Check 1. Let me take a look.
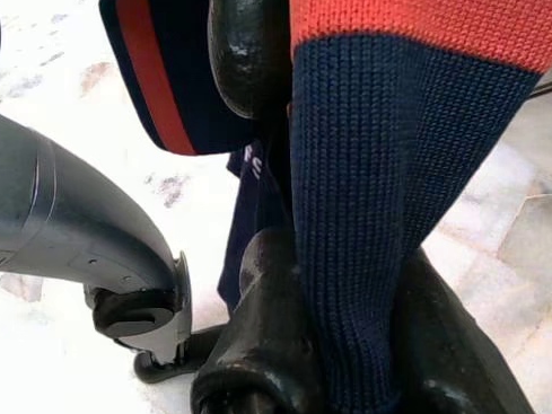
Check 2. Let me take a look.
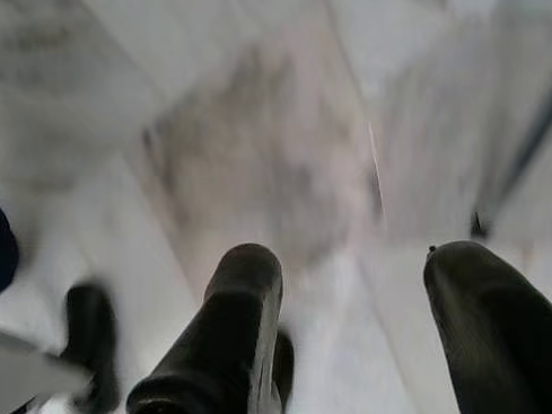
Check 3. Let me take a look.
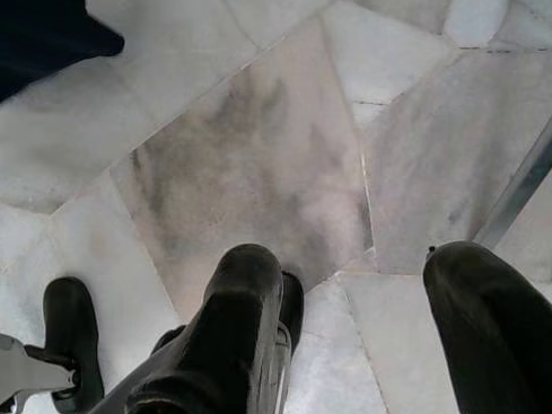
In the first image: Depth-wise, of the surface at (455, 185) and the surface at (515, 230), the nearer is the surface at (455, 185).
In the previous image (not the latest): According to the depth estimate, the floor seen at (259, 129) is 0.660 m from the camera.
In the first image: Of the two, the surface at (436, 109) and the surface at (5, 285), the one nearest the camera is the surface at (436, 109).
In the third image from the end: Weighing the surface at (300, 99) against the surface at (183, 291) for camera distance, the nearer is the surface at (300, 99).
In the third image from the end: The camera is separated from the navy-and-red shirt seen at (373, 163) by 0.059 m.
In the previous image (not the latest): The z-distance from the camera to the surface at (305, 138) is 0.652 m.
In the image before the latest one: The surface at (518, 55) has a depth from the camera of 0.627 m.
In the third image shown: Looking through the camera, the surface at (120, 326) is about 0.649 m away.
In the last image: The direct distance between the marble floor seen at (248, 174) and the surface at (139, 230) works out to 0.177 m.
